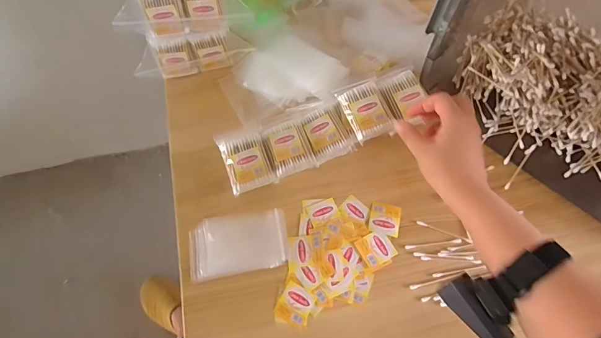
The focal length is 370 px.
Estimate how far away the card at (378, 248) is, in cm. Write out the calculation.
Endpoints: (367, 234), (386, 265)
True size: about 4.6 cm
Size in the image = sqrt((386 - 367)^2 + (265 - 234)^2) = 36 px
Depth = focal length * true size / size in the image = 370 * 4.6 / 36 = 47.3 cm
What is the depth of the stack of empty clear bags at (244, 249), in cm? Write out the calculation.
Endpoints: (189, 252), (287, 236)
True size: about 12.6 cm
Size in the image = sqrt((287 - 189)^2 + (252 - 236)^2) = 99 px
Depth = focal length * true size / size in the image = 370 * 12.6 / 99 = 47.1 cm
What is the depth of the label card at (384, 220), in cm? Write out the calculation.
Endpoints: (368, 216), (400, 222)
True size: about 4.2 cm
Size in the image = sqrt((400 - 368)^2 + (222 - 216)^2) = 33 px
Depth = focal length * true size / size in the image = 370 * 4.2 / 33 = 47.1 cm
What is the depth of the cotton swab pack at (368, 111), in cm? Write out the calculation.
Endpoints: (353, 86), (378, 136)
True size: about 7.6 cm
Size in the image = sqrt((378 - 353)^2 + (136 - 86)^2) = 56 px
Depth = focal length * true size / size in the image = 370 * 7.6 / 56 = 50.2 cm
